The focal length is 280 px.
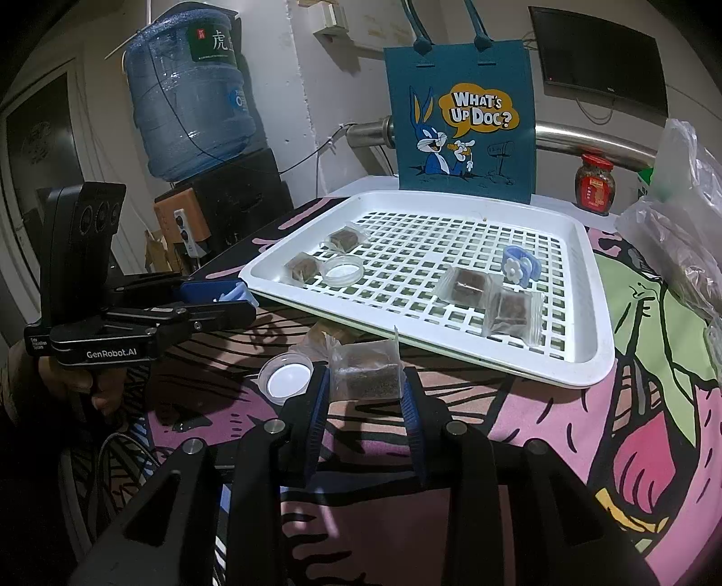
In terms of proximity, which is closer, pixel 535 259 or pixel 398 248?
pixel 535 259

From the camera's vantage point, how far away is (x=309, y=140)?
0.525m

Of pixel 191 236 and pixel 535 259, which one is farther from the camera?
pixel 191 236

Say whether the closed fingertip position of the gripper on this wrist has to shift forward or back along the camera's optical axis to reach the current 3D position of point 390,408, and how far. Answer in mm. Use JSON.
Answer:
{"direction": "forward", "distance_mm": 32}

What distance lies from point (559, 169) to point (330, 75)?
129.1cm

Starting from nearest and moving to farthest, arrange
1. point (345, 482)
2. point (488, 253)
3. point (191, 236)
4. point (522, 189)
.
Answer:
point (345, 482)
point (488, 253)
point (522, 189)
point (191, 236)

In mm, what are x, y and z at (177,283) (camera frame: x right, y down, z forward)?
(-148, -15, 184)

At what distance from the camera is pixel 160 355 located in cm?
11.6

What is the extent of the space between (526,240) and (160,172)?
64.8 cm

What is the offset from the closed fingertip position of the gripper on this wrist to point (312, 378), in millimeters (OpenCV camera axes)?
(-21, -6, -22)

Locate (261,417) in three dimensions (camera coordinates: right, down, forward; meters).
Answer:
(-0.068, 0.077, 0.166)

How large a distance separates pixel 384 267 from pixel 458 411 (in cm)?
15.6

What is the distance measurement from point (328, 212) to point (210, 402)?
10.65 inches

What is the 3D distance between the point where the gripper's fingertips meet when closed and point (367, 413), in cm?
4.4

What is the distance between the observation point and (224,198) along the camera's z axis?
46.7 cm

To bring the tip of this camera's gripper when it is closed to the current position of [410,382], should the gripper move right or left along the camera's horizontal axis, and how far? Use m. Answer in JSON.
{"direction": "right", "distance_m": 0.018}

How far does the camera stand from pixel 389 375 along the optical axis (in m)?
0.115

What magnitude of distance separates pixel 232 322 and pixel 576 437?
0.226 metres

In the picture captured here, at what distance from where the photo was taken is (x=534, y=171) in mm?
356

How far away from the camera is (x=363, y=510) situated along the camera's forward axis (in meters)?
0.112

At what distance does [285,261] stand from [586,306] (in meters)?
0.293

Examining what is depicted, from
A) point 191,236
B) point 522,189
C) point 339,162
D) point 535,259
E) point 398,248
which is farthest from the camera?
point 339,162

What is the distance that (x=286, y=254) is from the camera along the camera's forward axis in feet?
0.973

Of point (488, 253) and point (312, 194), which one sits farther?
point (312, 194)

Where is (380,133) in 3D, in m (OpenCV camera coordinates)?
(0.040, -0.384, 0.547)

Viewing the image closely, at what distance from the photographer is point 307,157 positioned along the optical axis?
0.554 meters

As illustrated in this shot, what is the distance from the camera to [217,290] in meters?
0.195
